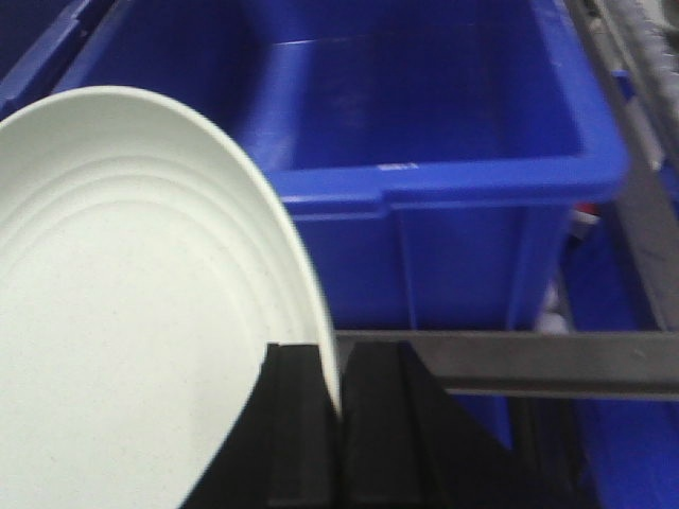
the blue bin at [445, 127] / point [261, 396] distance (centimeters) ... 49.6
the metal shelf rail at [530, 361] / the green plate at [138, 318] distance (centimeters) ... 29.3
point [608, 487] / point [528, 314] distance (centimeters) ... 50.4
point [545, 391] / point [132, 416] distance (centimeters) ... 30.5
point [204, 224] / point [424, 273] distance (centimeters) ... 19.4
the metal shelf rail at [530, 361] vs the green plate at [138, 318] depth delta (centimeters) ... 20.6
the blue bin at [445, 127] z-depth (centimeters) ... 55.2
